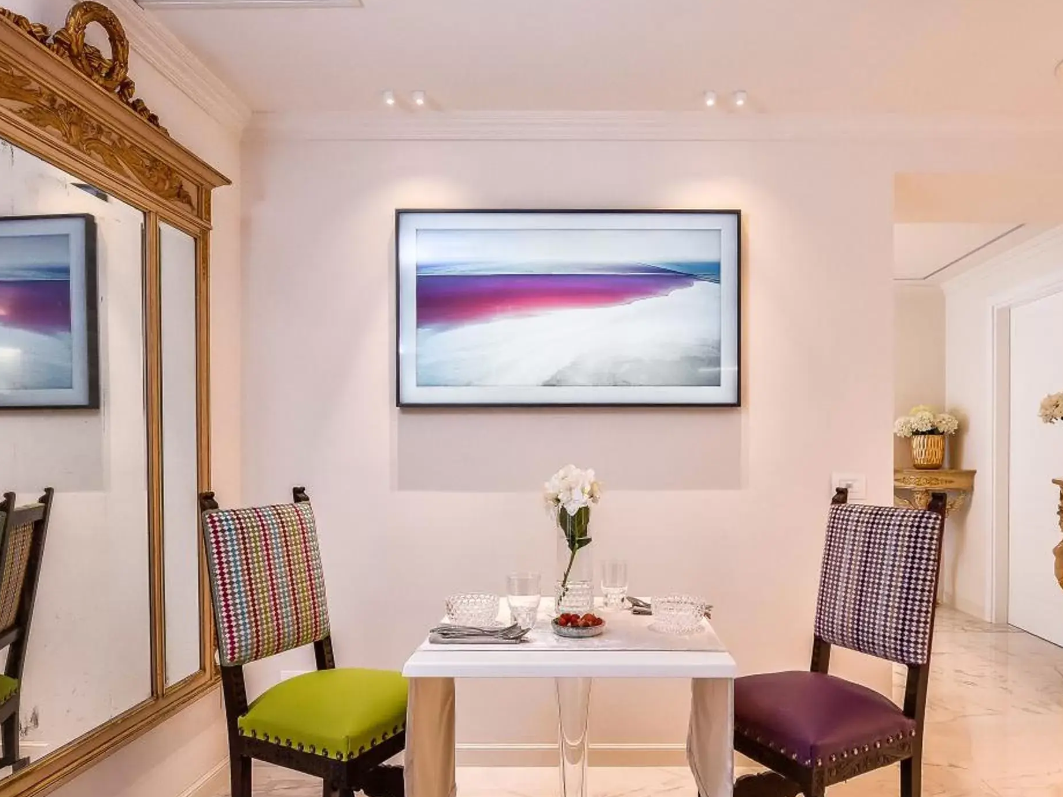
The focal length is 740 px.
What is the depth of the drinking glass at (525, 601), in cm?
219.7
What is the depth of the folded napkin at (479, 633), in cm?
192.0
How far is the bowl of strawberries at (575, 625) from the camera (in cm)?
195.5
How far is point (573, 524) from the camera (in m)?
1.989
